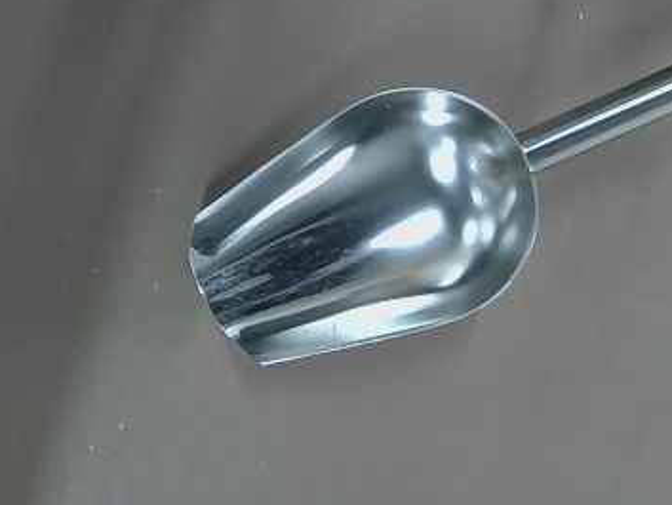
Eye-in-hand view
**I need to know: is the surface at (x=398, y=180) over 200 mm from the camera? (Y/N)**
Y.

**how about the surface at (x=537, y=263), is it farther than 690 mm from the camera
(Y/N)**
N.

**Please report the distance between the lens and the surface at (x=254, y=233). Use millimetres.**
373 mm.

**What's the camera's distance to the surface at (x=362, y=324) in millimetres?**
376 mm.

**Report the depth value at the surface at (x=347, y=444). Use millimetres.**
402 mm.

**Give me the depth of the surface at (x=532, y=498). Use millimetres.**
414 mm.

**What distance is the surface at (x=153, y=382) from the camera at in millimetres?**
389 mm.

